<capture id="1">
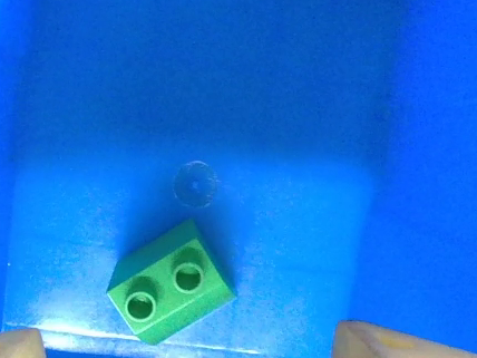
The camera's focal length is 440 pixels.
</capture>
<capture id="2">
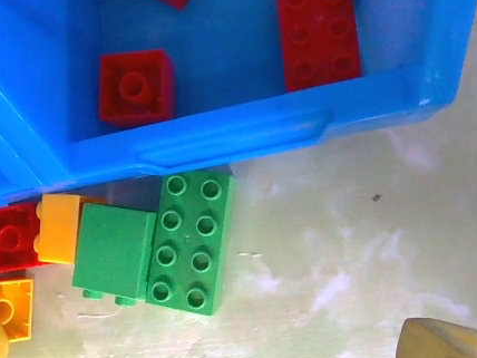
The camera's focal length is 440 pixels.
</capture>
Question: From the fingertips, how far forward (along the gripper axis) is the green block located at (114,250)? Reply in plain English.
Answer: 9.2 cm in the pointing direction.

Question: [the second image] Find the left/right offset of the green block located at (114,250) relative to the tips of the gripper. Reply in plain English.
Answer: It comes to 3.1 cm to the left.

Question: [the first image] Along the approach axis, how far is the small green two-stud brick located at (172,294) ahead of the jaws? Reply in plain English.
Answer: Roughly 3.2 cm ahead of the tips.

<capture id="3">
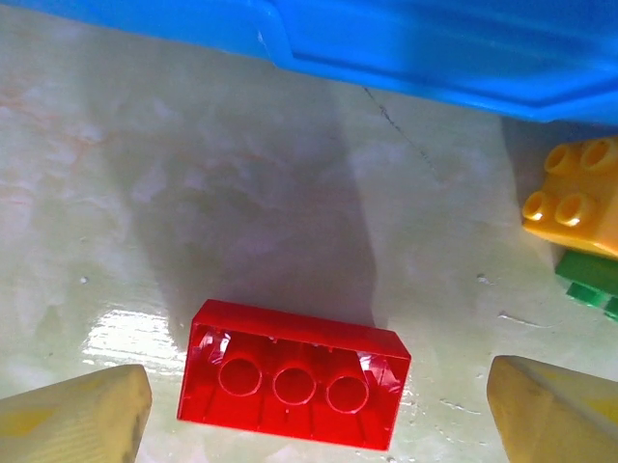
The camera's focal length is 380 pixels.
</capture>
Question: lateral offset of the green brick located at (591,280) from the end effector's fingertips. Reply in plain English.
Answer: 8.5 cm to the right.

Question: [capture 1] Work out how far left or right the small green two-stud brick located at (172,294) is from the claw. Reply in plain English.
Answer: Close to 0.4 cm to the left.

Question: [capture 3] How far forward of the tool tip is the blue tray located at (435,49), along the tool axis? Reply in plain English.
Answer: 1.5 cm or so.

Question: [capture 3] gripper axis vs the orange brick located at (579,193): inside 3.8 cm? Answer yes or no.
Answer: No

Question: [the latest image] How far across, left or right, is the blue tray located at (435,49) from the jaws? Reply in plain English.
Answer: Estimate: 2.3 cm to the right.

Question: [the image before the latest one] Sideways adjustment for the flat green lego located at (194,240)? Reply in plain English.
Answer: About 0.5 cm to the right, I think.

